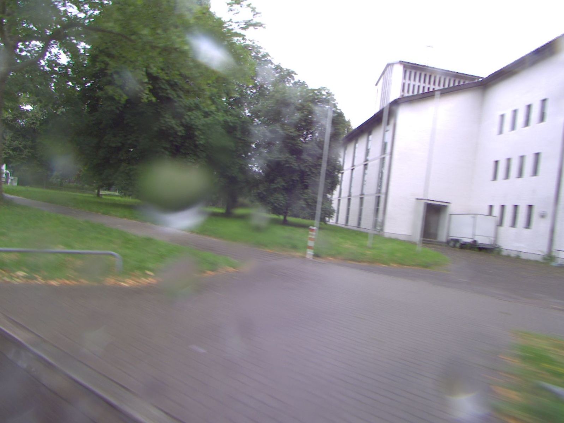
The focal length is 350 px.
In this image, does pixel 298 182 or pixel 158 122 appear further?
pixel 298 182

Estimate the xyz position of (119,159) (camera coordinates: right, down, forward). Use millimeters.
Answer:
(-9749, -2974, 21612)

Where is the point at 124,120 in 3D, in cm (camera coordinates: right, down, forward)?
(-973, -542, 2231)

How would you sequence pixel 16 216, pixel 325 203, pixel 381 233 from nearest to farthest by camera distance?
1. pixel 16 216
2. pixel 325 203
3. pixel 381 233

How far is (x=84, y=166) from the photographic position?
2525 centimetres

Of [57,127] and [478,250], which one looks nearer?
[478,250]

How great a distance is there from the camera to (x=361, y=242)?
1607 cm

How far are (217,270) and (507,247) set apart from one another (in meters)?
20.7

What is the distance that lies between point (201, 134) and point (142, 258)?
565 inches

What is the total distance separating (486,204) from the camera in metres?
23.4

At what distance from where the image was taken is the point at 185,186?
854 inches

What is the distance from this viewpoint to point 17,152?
4164 cm

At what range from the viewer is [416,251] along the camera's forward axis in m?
15.8

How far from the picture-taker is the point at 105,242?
28.6 ft

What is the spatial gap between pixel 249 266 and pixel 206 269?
1.29m

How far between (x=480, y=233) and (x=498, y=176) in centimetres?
413

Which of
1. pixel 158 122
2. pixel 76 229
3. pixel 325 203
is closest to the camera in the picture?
pixel 76 229

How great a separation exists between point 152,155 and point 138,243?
41.3 feet

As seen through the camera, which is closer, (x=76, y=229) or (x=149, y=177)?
(x=76, y=229)

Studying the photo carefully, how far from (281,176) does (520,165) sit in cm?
1509

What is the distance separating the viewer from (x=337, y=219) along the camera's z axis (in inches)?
1603

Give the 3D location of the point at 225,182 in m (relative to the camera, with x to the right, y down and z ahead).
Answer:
(-3.96, -1.98, 25.14)

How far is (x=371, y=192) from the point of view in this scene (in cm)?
2950
